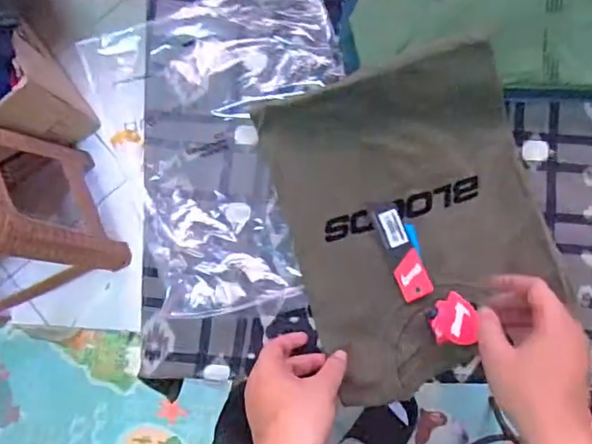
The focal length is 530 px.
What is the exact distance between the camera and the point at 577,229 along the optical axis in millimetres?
596

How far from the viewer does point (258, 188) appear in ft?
2.093

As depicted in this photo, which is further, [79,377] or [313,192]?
[79,377]

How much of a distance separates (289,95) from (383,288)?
0.250 m

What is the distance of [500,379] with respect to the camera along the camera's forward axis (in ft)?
1.505

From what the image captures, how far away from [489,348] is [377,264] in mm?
166

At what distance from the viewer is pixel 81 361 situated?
1414 millimetres

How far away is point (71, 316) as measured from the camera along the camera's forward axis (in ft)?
4.655

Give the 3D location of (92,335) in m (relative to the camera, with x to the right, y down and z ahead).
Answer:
(-0.520, 0.293, 1.403)

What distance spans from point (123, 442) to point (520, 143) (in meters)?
1.222

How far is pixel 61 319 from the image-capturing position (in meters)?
1.425

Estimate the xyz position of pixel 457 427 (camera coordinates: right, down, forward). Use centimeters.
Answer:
(40.0, 50.9, 129.6)

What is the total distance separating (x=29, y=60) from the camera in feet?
4.213

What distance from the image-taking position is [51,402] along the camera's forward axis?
141.9 centimetres

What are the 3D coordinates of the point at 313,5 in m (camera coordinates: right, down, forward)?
(0.022, -0.264, 0.649)

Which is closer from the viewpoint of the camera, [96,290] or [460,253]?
[460,253]

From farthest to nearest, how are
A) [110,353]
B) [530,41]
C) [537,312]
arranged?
[110,353]
[530,41]
[537,312]

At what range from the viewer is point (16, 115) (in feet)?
3.972

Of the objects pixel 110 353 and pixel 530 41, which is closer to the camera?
pixel 530 41

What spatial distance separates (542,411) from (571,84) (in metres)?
0.360

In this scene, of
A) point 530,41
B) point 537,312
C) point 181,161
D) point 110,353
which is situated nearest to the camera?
point 537,312

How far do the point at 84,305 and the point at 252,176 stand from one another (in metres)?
0.969

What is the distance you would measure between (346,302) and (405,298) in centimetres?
6.7
